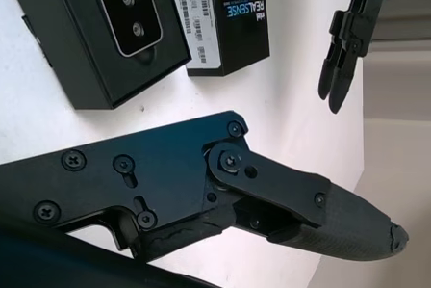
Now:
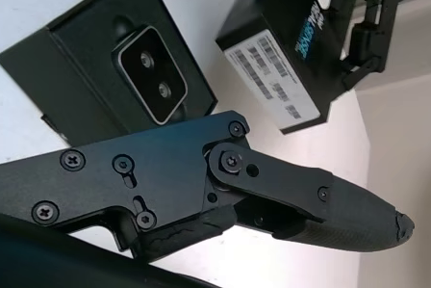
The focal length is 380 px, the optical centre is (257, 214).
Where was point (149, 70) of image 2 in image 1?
[127, 7]
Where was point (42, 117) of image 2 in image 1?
[23, 17]
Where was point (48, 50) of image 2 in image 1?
out of view
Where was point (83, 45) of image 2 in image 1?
out of view
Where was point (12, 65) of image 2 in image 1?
out of view
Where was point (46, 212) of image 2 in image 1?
on the gripper
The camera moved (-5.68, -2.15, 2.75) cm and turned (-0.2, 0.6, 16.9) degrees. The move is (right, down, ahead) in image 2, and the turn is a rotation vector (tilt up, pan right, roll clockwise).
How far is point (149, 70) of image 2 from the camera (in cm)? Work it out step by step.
Match in image 1: (127, 7)
Lens distortion: small
With the camera's turn undone = (127, 7) rotated by (0.2, -0.6, -16.9) degrees = (67, 52)
Shift in x = 67 - 149 = -82 px
Pixels from centre = 67 - 257 = -190 px
Depth = (focal length * move right - pixels from centre * move ahead) / shift = (380 * (-5.68) - (-190) * 2.75) / (-82) = (-2158.4 - (-522.5)) / (-82) = -1635.9 / (-82) = 20.0 cm
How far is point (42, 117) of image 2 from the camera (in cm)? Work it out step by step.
Match in image 1: (23, 17)
Lens distortion: small
With the camera's turn undone = (23, 17) rotated by (0.2, -0.6, -16.9) degrees = (-31, 92)
Shift in x = -31 - 42 = -73 px
Pixels from centre = -31 - 257 = -288 px
Depth = (focal length * move right - pixels from centre * move ahead) / shift = (380 * (-5.68) - (-288) * 2.75) / (-73) = (-2158.4 - (-792)) / (-73) = -1366.4 / (-73) = 18.7 cm
